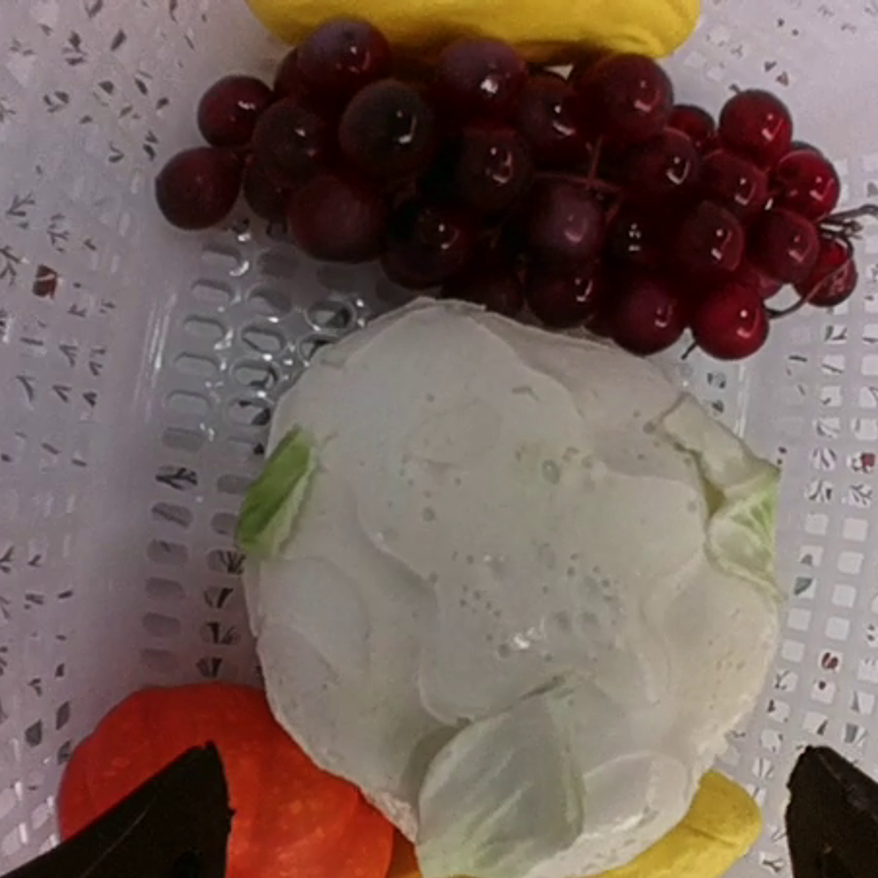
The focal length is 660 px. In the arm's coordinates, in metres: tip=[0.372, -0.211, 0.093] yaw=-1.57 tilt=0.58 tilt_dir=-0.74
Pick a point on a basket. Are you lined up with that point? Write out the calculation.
Basket: pixel (96, 358)
Spot straight below the gripper: (488, 769)
Error right in the image ≈ -0.074 m
Error up in the image ≈ 0.076 m
Image right, in the arm's axes = (cos(yaw), sin(yaw)) = (cos(-1.57), sin(-1.57)) = (0.001, -1.000)
Image up, in the arm's axes = (-sin(yaw), cos(yaw)) = (1.000, 0.001)
Move = error right · image right + error up · image up = -0.074 · (0.001, -1.000) + 0.076 · (1.000, 0.001) = (0.076, 0.074) m
New position = tip + move = (0.372, -0.211) + (0.076, 0.074) = (0.448, -0.137) m
Length of the move = √(0.076² + 0.074²) = 0.106 m
Lined up (within 0.02 m)? 0.106 ≥ 0.02, so no
